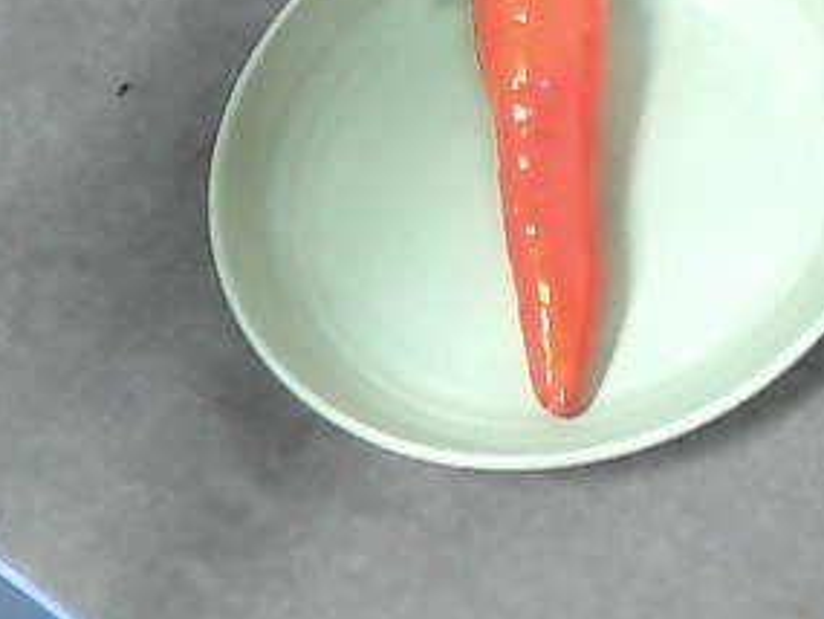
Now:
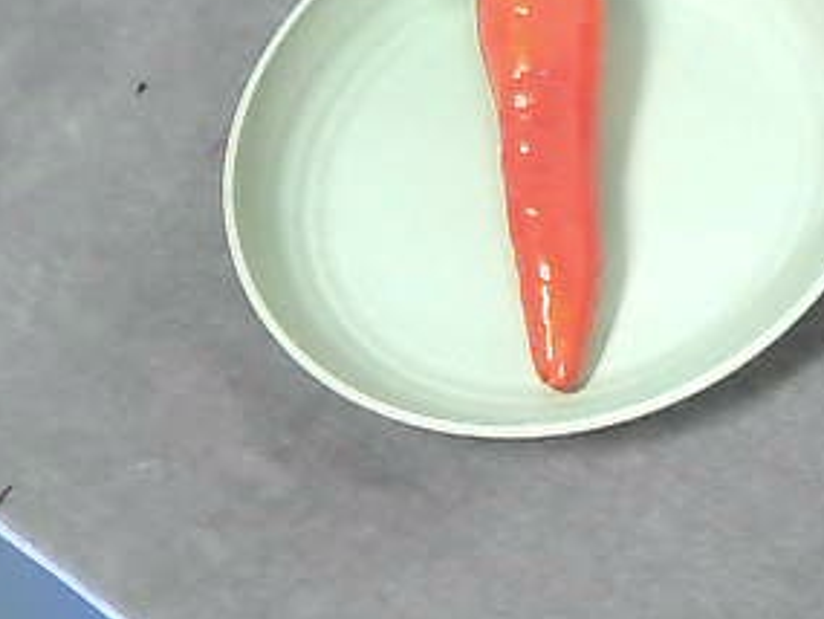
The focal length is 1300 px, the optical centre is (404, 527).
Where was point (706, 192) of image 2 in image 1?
[713, 206]
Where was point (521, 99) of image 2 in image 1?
[520, 112]
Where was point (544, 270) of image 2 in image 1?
[544, 292]
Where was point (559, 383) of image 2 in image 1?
[559, 408]
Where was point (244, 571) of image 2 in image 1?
[233, 601]
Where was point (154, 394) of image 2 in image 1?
[139, 414]
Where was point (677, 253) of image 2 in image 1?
[683, 270]
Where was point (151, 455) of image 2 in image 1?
[136, 478]
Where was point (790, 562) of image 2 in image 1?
[800, 598]
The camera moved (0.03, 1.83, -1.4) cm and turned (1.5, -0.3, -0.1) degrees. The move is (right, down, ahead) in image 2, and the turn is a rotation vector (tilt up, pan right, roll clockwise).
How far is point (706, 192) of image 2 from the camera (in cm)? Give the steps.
In image 1: (713, 206)
Lens distortion: small
Without the rotation = (713, 206) rotated by (-1.5, 0.3, 0.1) degrees = (719, 242)
Shift in y = 242 − 192 = 50 px
Pixels from centre = 242 − 527 = -285 px
Depth = (focal length × move down − pixels from centre × move ahead) / shift = (1300 × 1.83 − (-285) × (-1.4)) / 50 = (2379 − 399) / 50 = 1980 / 50 = 39.6 cm
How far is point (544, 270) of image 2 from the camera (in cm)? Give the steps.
In image 1: (544, 292)
Lens distortion: small
Without the rotation = (544, 292) rotated by (-1.5, 0.3, 0.1) degrees = (551, 327)
Shift in y = 327 − 270 = 57 px
Pixels from centre = 327 − 527 = -200 px
Depth = (focal length × move down − pixels from centre × move ahead) / shift = (1300 × 1.83 − (-200) × (-1.4)) / 57 = (2379 − 280) / 57 = 2099 / 57 = 36.8 cm
